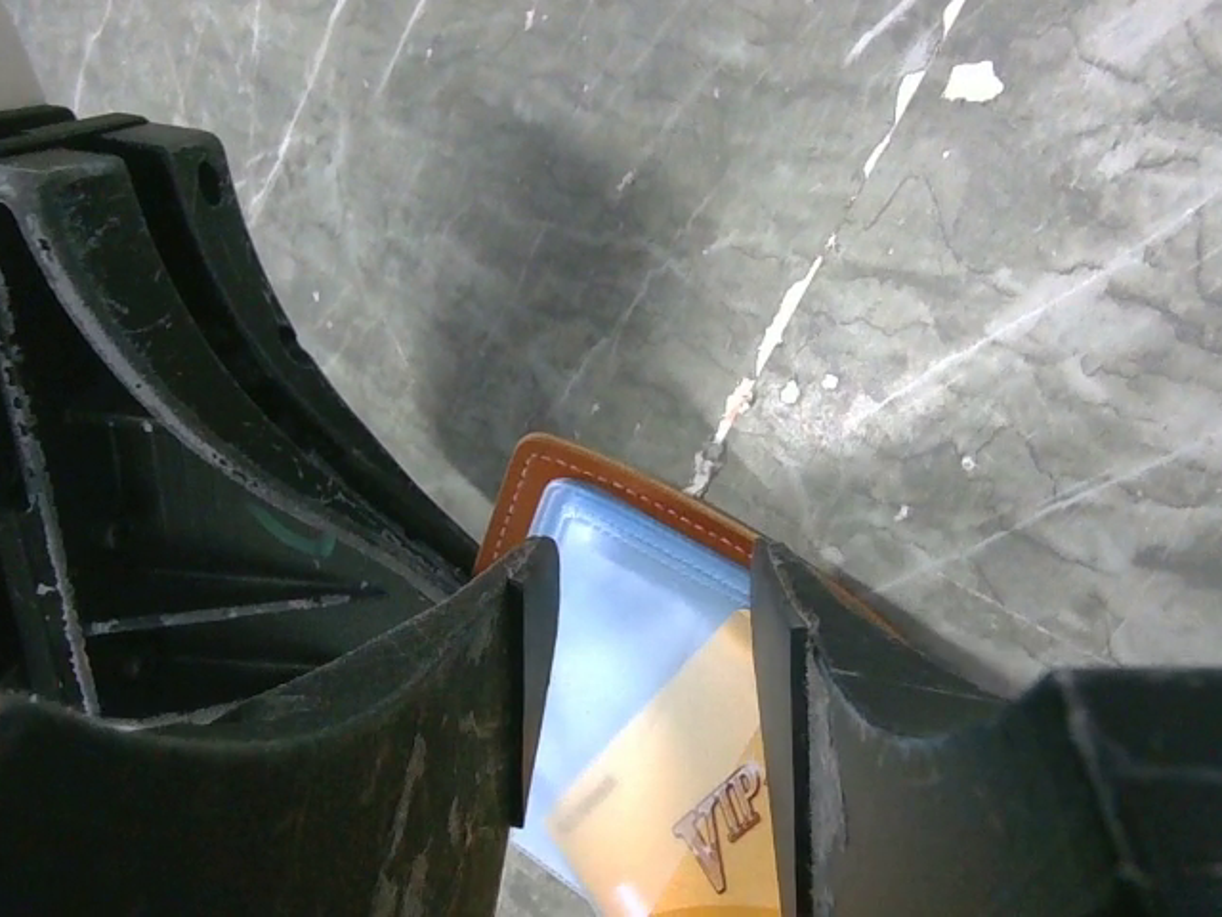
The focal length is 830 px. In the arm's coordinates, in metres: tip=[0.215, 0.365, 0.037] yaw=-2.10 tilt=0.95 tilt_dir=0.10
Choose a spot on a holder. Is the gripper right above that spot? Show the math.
Holder: at (571, 470)
Where the gripper would land: (680, 549)
Error right in the image ≈ -0.021 m
Error up in the image ≈ 0.014 m
Image right, in the arm's axes = (cos(yaw), sin(yaw)) = (cos(-2.10), sin(-2.10)) = (-0.505, -0.863)
Image up, in the arm's axes = (-sin(yaw), cos(yaw)) = (0.863, -0.505)
Move = error right × image right + error up × image up = -0.021 × (-0.505, -0.863) + 0.014 × (0.863, -0.505) = (0.023, 0.011) m
Target = tip + move = (0.215, 0.365) + (0.023, 0.011) = (0.238, 0.376) m
Length of the move = √(0.023² + 0.011²) = 0.025 m
Lined up (within 0.02 m)? 0.025 ≥ 0.02, so no
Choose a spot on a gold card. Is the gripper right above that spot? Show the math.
Gold card: at (673, 774)
Where the gripper would land: (680, 549)
Error right in the image ≈ -0.004 m
Error up in the image ≈ -0.048 m
Image right, in the arm's axes = (cos(yaw), sin(yaw)) = (cos(-2.10), sin(-2.10)) = (-0.505, -0.863)
Image up, in the arm's axes = (-sin(yaw), cos(yaw)) = (0.863, -0.505)
Move = error right × image right + error up × image up = -0.004 × (-0.505, -0.863) + (-0.048) × (0.863, -0.505) = (-0.039, 0.028) m
Target = tip + move = (0.215, 0.365) + (-0.039, 0.028) = (0.176, 0.393) m
Length of the move = √((-0.039)² + 0.028²) = 0.048 m
Lined up (within 0.02 m)? 0.048 ≥ 0.02, so no
